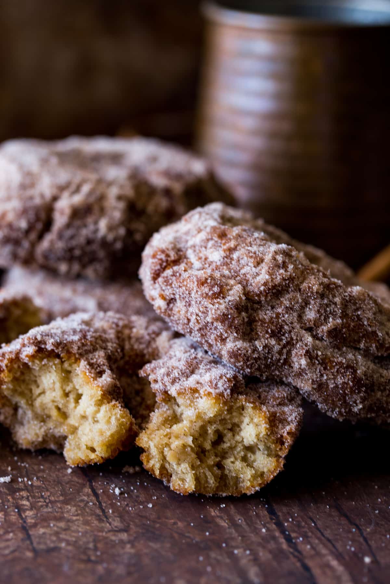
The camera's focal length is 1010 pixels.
Question: How far back from the lens is the cinnamon sugar coated donut at <215, 424>? Report lengths in cm.
Answer: 21.1

